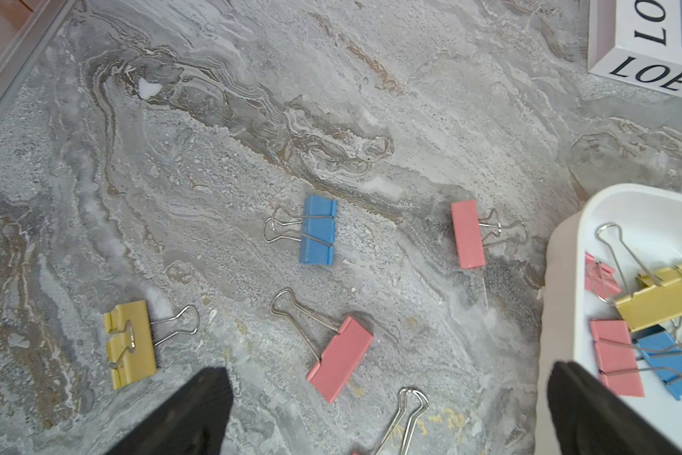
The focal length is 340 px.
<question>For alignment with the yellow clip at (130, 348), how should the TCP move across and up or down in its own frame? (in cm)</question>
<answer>left by 17.3, down by 10.6</answer>
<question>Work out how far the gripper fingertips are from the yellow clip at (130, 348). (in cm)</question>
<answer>22.4</answer>
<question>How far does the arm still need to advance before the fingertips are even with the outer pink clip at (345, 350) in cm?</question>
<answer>10.7</answer>
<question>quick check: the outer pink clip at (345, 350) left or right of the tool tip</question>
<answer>left</answer>
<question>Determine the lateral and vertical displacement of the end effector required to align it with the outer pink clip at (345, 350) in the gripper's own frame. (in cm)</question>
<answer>left by 3.2, down by 12.4</answer>
